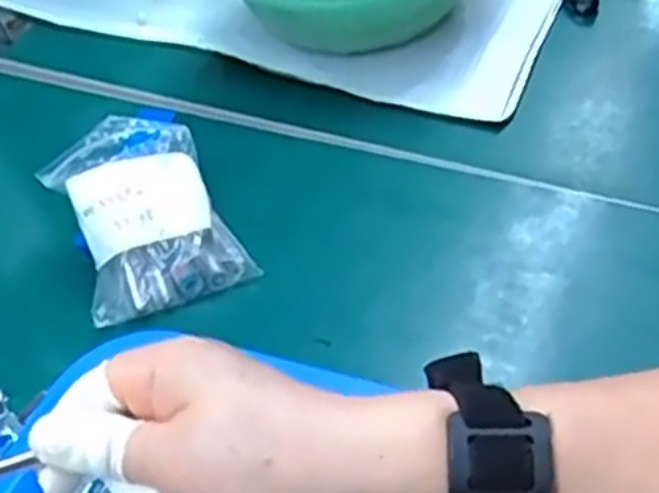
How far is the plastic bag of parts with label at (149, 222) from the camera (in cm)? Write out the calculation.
Opposite edges: (107, 116), (181, 305)
Real size ≈ 10.9 cm
Apparent size = √((181 − 107)² + (305 − 116)²) = 203 px
Focal length ≈ 890 px
Depth = focal length × real size ÷ apparent size = 890 × 10.9 ÷ 203 = 47.8 cm
